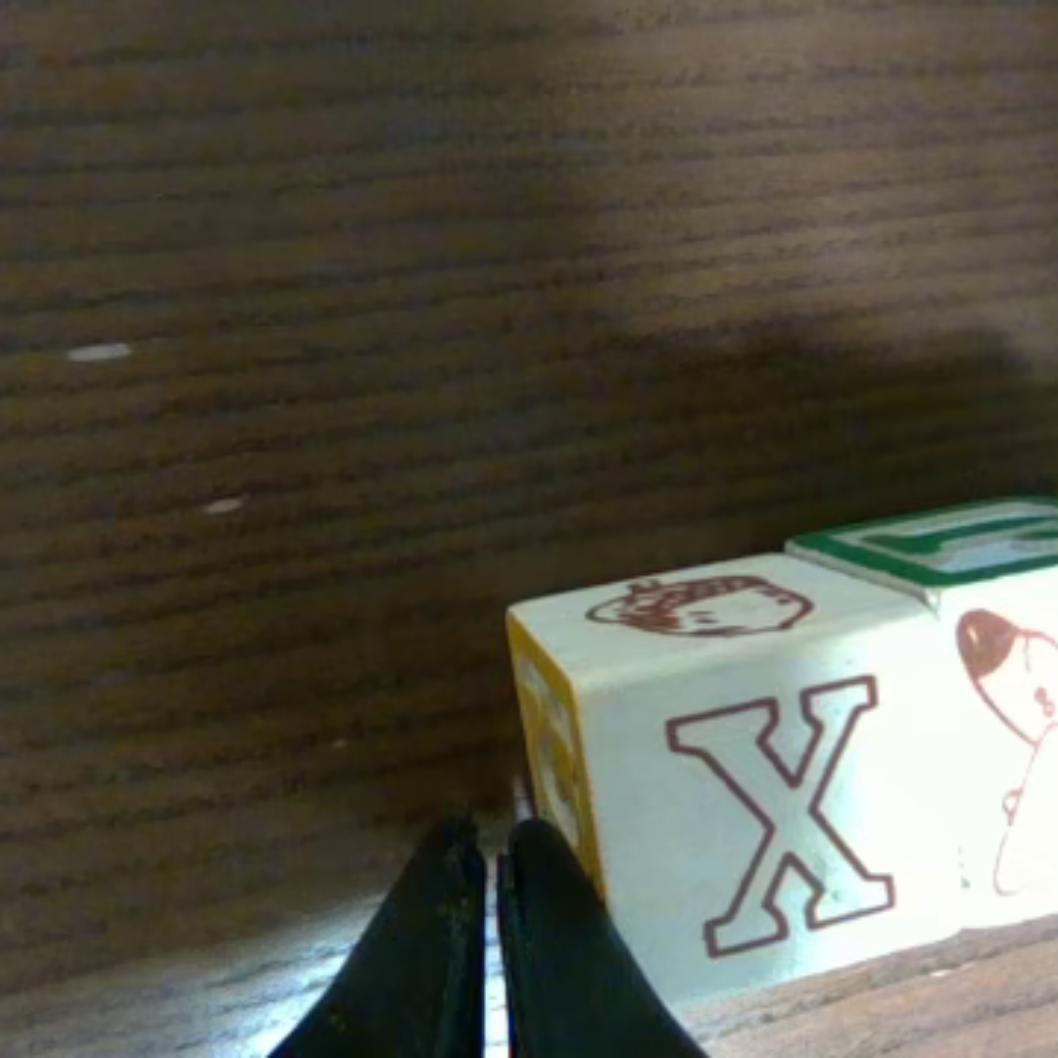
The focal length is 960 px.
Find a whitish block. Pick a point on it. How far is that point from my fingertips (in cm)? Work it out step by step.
Where the fingertips would meet: at (488, 869), depth ≈ 9.5 cm
Whitish block: at (736, 715), depth ≈ 7.9 cm
Forward = object depth − fingertip depth = 7.9 − 9.5 = -1.6 cm
Right of the fingertips ≈ 2.1 cm
Down from the fingertips ≈ -1.9 cm
Distance = √(forward² + right² + down²) = √((-1.6)² + 2.1² + (-1.9)²) = 3.3 cm
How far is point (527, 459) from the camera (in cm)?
9.9
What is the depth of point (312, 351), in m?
0.093
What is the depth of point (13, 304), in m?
0.086
